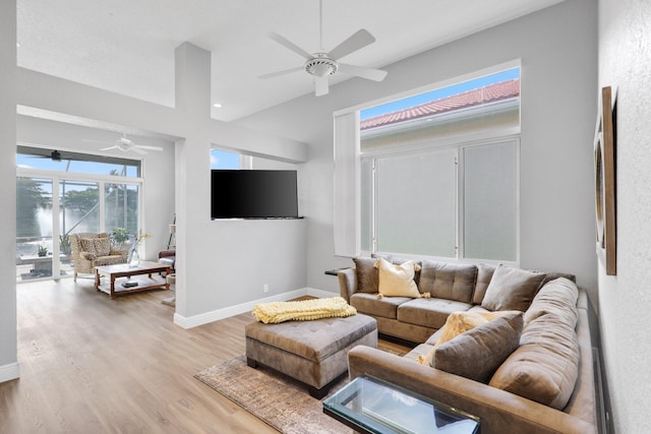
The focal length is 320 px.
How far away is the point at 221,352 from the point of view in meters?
3.07

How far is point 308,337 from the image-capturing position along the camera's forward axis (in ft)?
7.83

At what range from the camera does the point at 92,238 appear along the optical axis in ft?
21.4

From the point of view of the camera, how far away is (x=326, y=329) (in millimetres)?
2525

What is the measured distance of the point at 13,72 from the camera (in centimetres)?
251

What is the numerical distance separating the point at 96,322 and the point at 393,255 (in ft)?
12.4

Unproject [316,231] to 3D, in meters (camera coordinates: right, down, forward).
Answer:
(-0.14, 0.23, 5.10)

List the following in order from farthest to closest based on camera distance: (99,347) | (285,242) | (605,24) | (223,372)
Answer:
(285,242) → (99,347) → (223,372) → (605,24)

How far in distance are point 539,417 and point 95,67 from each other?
566 centimetres

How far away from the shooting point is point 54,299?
4879mm

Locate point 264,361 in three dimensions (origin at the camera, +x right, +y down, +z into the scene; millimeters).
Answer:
(-489, 1168, 2588)

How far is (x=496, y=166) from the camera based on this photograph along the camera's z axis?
11.4 feet

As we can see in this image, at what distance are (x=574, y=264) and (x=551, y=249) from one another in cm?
21

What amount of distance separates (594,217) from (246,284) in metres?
3.87

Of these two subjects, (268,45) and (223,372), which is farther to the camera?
(268,45)

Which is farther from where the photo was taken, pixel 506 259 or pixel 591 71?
pixel 506 259

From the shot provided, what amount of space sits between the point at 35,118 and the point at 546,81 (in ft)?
26.3

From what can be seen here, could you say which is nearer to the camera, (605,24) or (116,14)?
(605,24)

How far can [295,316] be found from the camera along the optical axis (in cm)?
271

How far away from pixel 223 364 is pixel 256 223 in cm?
204

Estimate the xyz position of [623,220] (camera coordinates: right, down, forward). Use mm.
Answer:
(1022, 10, 1099)

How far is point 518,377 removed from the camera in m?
1.17

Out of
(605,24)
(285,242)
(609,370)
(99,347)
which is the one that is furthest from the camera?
(285,242)
